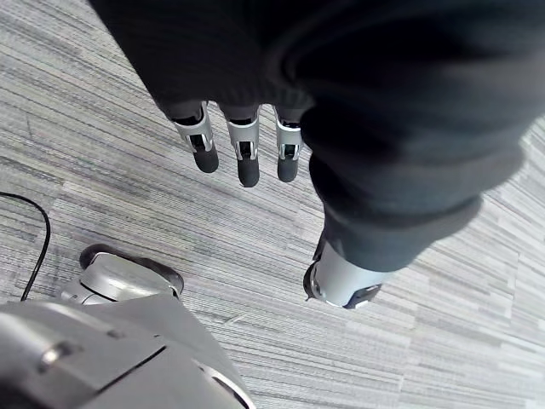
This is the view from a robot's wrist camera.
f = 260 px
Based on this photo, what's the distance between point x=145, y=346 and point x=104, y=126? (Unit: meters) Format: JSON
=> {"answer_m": 0.51}
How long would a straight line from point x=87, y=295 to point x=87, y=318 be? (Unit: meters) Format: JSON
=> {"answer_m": 0.36}
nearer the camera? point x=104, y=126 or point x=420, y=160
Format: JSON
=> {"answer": "point x=420, y=160"}
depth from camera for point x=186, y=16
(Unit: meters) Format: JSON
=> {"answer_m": 0.06}
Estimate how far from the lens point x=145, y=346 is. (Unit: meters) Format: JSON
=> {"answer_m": 0.13}
